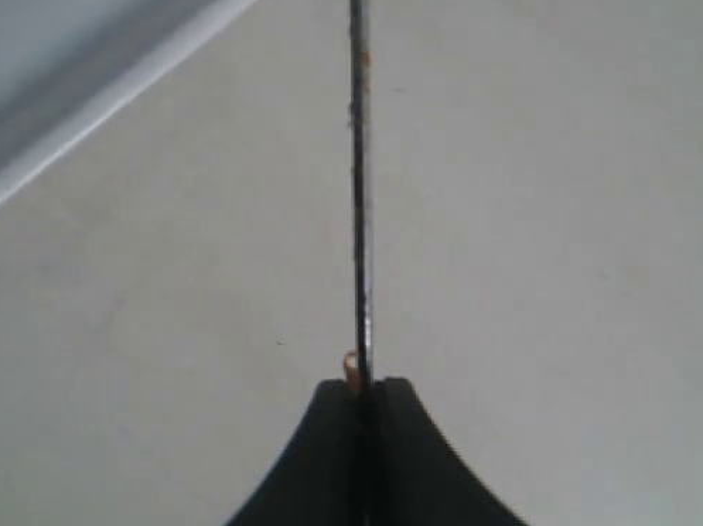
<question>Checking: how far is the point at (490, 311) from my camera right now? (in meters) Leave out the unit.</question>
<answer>0.229</answer>
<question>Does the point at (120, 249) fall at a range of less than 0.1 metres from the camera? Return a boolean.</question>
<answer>false</answer>
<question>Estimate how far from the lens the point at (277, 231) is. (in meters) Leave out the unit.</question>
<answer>0.210</answer>
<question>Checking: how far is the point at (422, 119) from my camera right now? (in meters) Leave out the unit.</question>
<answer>0.220</answer>
